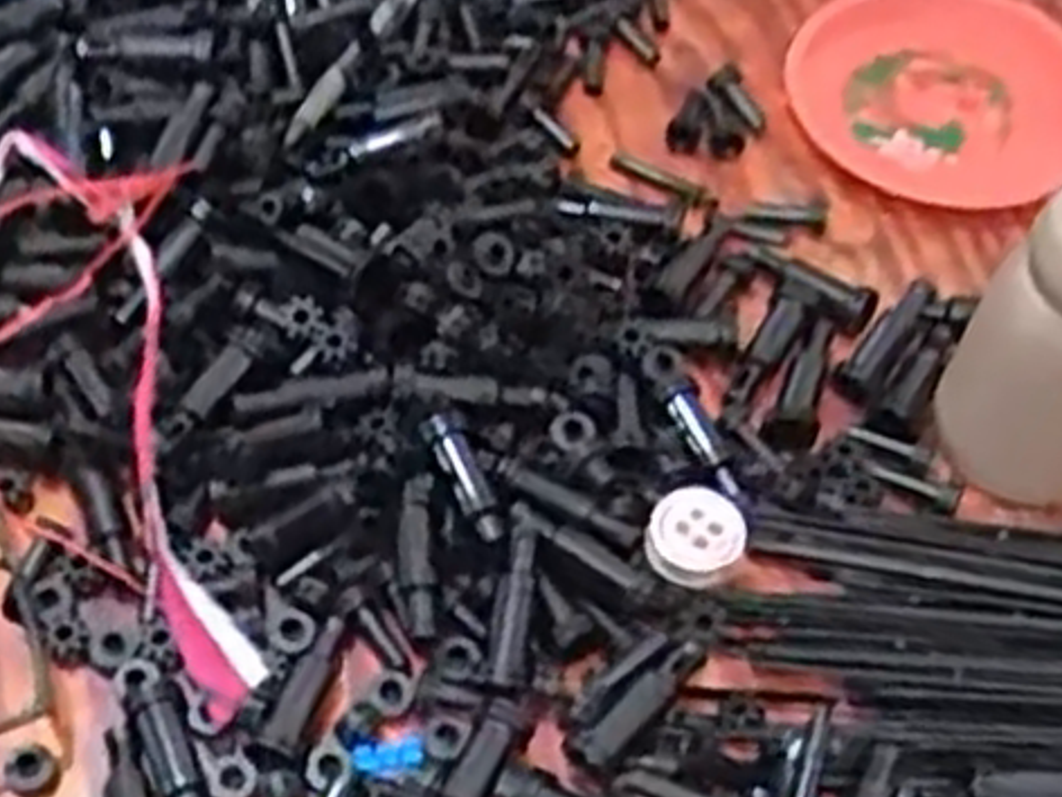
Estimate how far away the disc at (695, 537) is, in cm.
62.0
